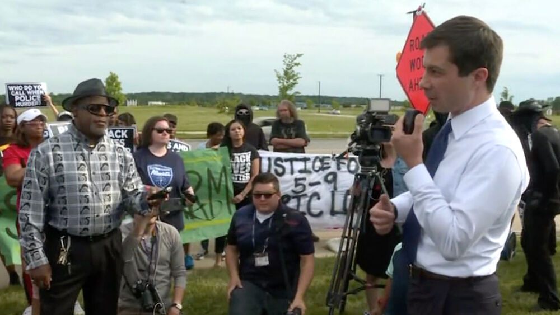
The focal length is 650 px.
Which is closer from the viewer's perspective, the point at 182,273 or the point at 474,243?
the point at 474,243

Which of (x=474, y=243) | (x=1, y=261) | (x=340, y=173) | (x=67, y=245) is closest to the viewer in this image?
(x=474, y=243)

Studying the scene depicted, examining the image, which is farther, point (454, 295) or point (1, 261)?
point (1, 261)

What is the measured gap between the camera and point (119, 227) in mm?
4219

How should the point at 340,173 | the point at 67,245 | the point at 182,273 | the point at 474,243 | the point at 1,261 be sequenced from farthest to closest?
1. the point at 340,173
2. the point at 1,261
3. the point at 182,273
4. the point at 67,245
5. the point at 474,243

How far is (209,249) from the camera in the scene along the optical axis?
27.0ft

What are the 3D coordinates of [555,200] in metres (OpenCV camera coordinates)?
(2.34, 0.37, 5.57)

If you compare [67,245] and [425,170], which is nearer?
[425,170]

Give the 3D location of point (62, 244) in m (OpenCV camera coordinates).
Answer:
(-1.29, 0.51, 3.87)

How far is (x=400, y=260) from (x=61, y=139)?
2289 mm

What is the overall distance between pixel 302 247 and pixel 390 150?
0.94 meters

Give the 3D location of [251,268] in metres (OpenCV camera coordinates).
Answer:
(-0.20, 0.80, 4.72)

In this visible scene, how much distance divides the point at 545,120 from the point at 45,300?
4.32 meters

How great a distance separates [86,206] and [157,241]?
3.25 feet

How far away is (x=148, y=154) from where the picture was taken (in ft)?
20.3

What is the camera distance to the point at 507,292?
617 centimetres

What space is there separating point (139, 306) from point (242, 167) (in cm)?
300

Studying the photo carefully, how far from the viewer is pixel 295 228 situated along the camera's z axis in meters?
4.69

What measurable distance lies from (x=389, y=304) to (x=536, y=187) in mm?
2949

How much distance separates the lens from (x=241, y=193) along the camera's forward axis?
24.7 ft

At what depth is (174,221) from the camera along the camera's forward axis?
6324 mm

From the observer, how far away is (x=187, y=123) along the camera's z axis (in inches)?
1999

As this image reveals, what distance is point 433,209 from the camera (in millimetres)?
1924
